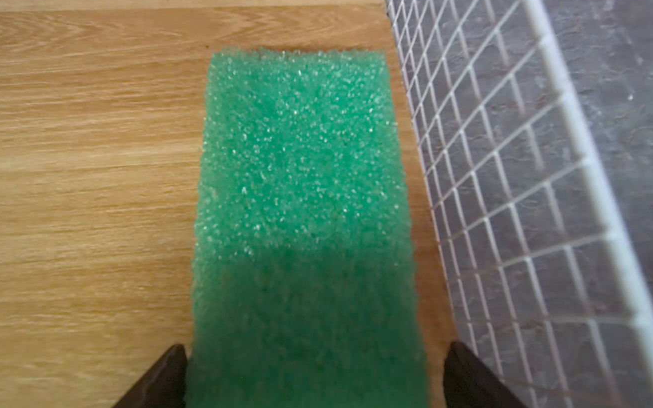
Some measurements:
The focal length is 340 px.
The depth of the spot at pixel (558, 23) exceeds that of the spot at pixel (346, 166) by 2.8 inches.
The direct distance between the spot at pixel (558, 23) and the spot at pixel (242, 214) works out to 7.7 inches.
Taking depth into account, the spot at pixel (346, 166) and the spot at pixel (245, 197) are 1.3 inches apart.
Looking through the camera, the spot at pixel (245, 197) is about 4.1 inches away.
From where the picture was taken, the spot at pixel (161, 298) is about 4.5 inches away.
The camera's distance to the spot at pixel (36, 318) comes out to 4.2 inches.
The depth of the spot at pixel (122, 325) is 4.3 inches.
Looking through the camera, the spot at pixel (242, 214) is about 4.1 inches away.
